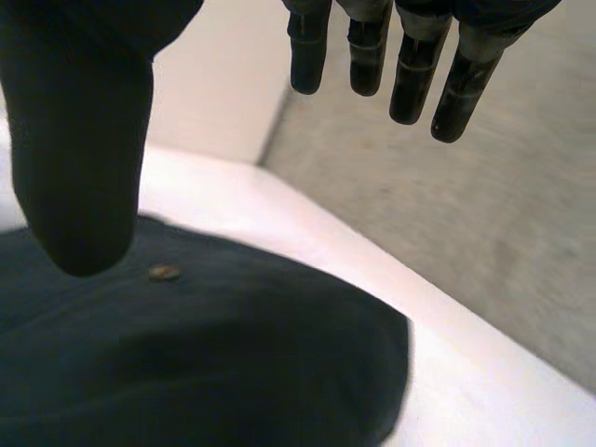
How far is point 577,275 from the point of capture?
511 mm

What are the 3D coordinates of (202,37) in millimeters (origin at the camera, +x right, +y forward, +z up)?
(-179, 708, 355)

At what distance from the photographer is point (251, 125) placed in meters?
0.881

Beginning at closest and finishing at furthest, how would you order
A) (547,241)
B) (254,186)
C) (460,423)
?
1. (460,423)
2. (547,241)
3. (254,186)

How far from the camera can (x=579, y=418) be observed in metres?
0.429

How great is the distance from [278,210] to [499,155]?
37.7 centimetres

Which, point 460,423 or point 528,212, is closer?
point 460,423

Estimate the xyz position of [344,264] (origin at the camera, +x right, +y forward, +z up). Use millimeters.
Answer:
(75, 560, -68)

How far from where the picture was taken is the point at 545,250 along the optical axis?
0.538 meters

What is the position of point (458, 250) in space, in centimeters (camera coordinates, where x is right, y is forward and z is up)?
(27.8, 62.1, -5.0)

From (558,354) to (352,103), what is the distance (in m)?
0.571

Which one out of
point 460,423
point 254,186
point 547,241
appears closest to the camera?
point 460,423

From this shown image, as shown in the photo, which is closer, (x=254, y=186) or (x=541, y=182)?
(x=541, y=182)

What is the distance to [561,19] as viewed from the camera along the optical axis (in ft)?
1.758

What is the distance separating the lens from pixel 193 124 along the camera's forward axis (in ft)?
2.570

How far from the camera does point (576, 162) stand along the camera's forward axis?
0.517 metres

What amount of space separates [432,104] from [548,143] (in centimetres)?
20.0

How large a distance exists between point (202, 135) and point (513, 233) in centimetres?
63.0

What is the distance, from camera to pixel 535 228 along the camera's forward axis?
546mm

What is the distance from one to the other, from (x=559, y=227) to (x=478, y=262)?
0.407 feet

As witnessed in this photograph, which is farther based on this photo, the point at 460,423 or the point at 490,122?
the point at 490,122

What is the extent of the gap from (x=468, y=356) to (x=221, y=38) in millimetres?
704

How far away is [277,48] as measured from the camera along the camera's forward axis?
0.829m
